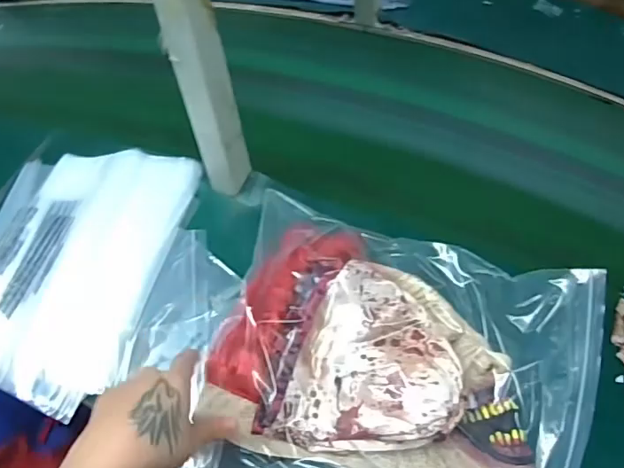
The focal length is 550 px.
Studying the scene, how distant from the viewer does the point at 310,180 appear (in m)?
0.718

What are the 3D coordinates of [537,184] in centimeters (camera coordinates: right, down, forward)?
(28.1, -7.1, 64.6)

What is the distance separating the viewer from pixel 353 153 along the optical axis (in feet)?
2.373

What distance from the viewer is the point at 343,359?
0.475 metres

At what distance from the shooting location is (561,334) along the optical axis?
48.6 cm

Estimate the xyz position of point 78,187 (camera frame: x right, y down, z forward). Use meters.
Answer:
(-0.315, -0.072, 0.696)

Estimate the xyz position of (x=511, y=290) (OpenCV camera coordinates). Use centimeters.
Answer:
(20.5, 5.3, 53.4)

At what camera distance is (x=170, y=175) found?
0.695m

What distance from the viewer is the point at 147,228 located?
2.106 ft

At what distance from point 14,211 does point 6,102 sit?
0.355 metres

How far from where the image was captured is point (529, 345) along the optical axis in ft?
1.624

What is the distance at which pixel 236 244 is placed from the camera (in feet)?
2.075

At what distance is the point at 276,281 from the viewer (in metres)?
0.495
